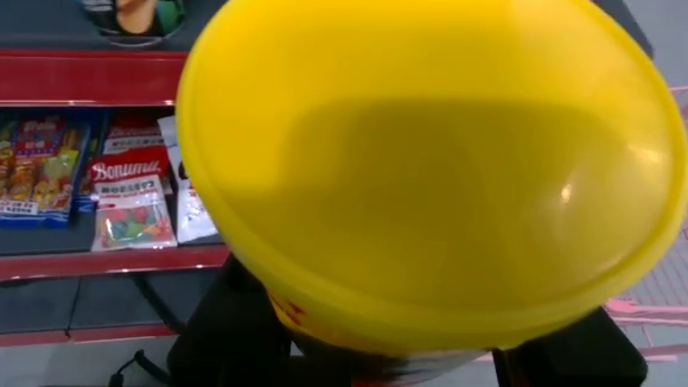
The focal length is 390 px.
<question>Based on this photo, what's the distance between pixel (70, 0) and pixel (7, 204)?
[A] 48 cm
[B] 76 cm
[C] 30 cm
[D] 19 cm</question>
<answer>A</answer>
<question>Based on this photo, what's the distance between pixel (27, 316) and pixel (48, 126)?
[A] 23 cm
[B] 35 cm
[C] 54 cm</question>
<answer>C</answer>
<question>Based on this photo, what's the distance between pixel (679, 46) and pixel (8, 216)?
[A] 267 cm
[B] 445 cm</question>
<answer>A</answer>
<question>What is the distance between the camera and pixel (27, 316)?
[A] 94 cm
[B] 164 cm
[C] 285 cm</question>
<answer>A</answer>
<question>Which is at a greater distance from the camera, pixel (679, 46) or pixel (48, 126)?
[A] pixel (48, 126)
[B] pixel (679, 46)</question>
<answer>B</answer>
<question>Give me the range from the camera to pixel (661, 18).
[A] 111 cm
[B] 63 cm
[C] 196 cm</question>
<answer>C</answer>
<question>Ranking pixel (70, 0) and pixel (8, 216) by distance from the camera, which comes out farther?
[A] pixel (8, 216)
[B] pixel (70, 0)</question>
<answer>A</answer>
